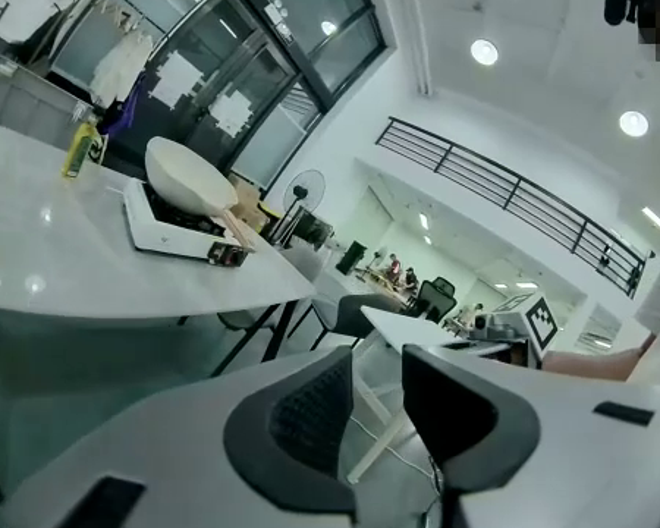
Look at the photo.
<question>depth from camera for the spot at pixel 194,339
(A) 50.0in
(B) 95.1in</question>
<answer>(A) 50.0in</answer>
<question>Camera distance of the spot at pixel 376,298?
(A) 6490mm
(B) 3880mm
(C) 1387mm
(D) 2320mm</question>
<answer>(C) 1387mm</answer>
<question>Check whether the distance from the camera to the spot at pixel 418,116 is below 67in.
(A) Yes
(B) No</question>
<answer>(B) No</answer>
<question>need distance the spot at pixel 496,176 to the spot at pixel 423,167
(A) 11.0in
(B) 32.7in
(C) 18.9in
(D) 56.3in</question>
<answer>(D) 56.3in</answer>
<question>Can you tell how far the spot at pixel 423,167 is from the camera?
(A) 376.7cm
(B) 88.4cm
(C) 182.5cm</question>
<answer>(A) 376.7cm</answer>
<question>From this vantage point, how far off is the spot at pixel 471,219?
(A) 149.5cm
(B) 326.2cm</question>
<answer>(B) 326.2cm</answer>
